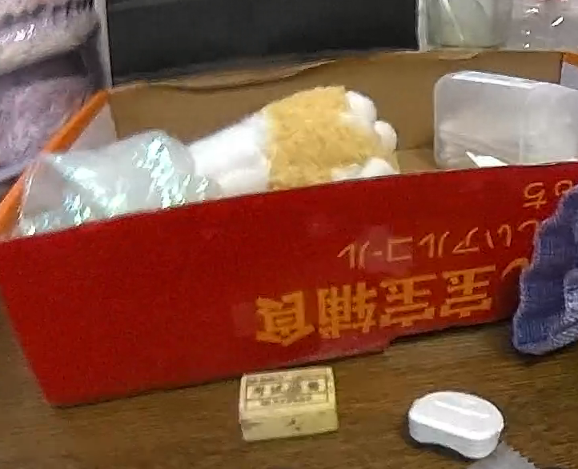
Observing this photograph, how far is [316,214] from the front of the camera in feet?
0.596

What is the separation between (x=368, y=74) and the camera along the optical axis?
0.387 meters

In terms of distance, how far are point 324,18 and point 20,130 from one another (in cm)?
27.7

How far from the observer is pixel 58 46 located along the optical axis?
46.4cm

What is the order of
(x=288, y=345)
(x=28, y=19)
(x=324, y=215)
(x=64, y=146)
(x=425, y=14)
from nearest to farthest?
(x=324, y=215)
(x=288, y=345)
(x=64, y=146)
(x=28, y=19)
(x=425, y=14)

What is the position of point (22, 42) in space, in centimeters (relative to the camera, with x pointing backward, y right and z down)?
(-44.7, -22.7, -16.5)

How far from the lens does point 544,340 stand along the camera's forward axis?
0.614 ft

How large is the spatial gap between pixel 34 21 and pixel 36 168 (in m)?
0.323

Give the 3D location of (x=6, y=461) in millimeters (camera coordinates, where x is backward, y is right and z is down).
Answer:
(-188, -106, 75)

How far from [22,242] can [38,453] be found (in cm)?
7.4

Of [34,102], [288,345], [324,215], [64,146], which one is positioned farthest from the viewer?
[34,102]

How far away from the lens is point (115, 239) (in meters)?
0.178

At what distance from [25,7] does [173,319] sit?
375 millimetres

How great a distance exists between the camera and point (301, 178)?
23.2 cm

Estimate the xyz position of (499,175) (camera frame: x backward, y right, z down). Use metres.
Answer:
(-0.182, 0.066, -0.020)

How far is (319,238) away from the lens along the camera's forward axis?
18.6cm

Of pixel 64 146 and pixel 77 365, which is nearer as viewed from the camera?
pixel 77 365

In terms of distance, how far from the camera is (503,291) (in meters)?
0.205

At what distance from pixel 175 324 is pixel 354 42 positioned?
34.2 centimetres

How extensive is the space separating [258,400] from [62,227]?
0.269ft

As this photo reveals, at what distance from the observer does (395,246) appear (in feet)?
0.626

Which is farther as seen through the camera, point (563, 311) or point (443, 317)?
point (443, 317)

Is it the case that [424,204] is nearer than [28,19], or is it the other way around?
[424,204]
